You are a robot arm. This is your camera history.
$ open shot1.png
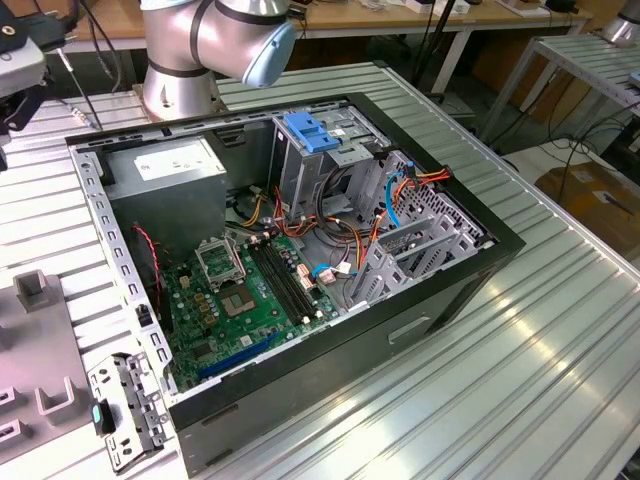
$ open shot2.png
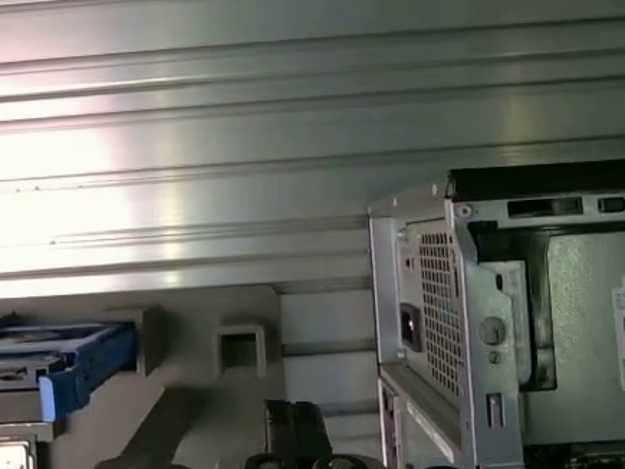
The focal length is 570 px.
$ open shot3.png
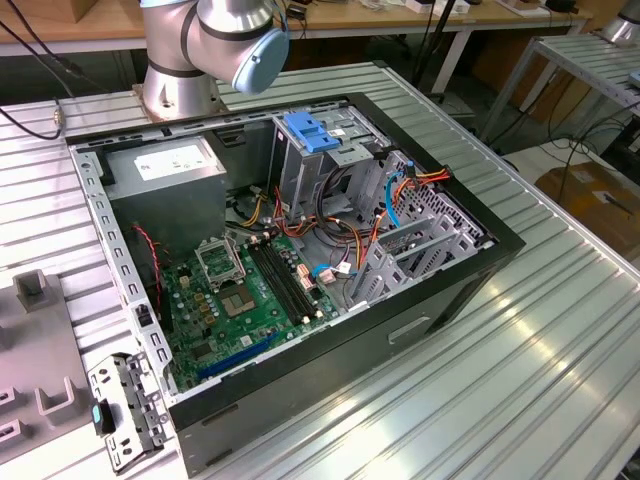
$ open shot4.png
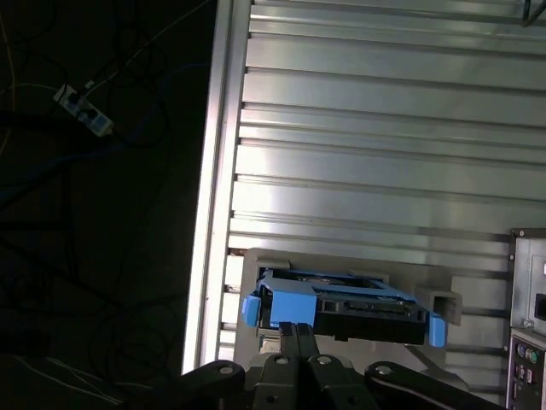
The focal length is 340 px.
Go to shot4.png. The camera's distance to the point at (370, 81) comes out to 36.6 centimeters.
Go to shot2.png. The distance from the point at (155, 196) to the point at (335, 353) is 15.5 centimeters.
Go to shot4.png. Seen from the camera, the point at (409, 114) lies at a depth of 36.4 centimeters.
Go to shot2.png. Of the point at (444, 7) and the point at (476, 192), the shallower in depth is the point at (476, 192).
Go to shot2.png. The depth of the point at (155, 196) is 36.4 centimeters.
